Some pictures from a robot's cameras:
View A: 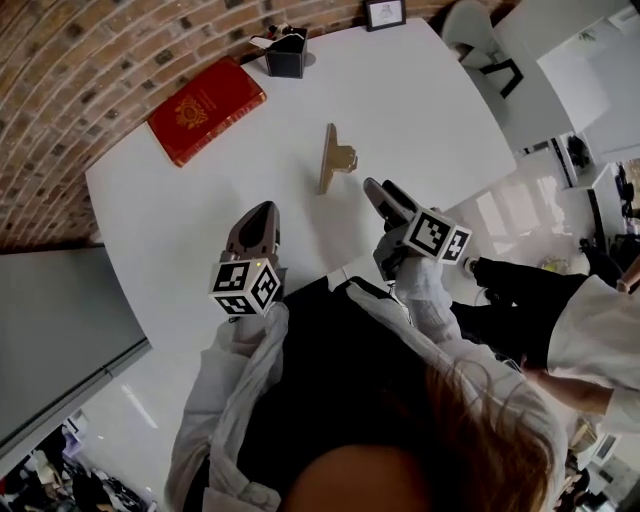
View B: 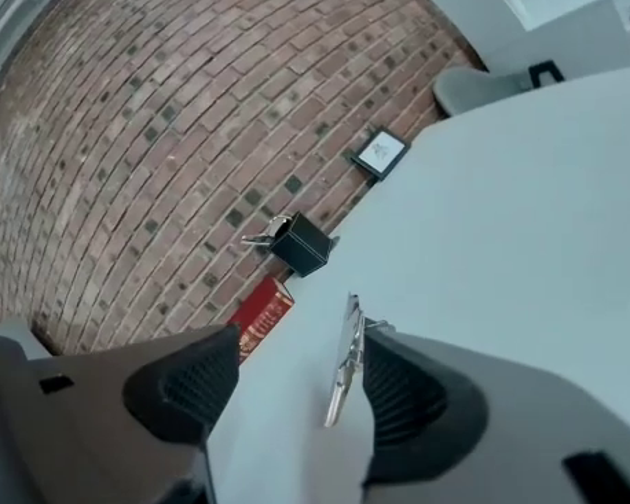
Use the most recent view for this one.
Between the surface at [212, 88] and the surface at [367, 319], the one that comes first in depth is the surface at [367, 319].
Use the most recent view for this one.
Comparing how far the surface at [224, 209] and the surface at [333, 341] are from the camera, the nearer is the surface at [333, 341].
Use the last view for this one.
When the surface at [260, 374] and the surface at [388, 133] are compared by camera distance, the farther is the surface at [388, 133].
